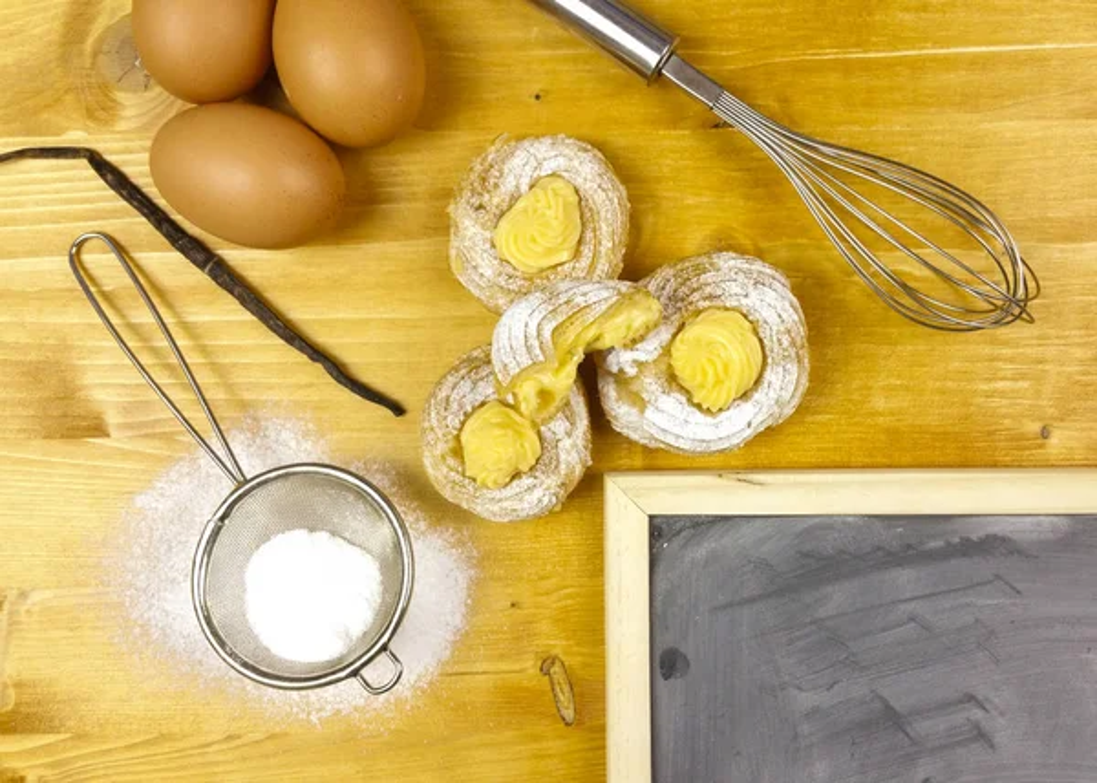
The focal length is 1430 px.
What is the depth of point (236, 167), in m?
0.419
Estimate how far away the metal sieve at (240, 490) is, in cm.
44.8
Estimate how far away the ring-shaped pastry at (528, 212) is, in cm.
43.6
